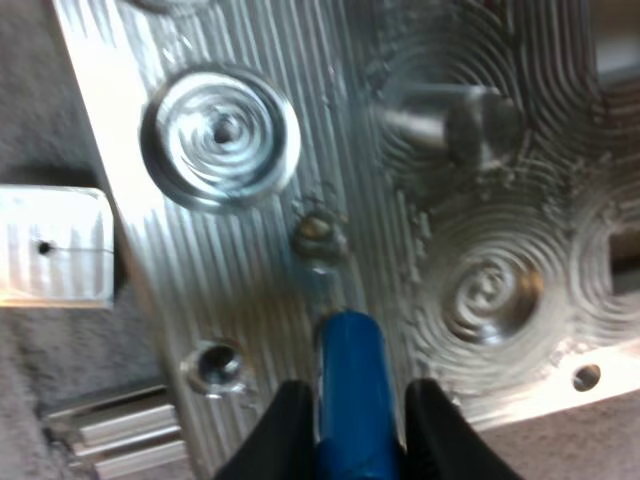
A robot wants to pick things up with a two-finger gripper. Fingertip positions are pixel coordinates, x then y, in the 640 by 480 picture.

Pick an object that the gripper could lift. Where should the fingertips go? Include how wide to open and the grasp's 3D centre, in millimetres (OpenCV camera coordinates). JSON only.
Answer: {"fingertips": [[415, 193], [461, 38]], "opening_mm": 38, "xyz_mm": [27, -32, 151]}

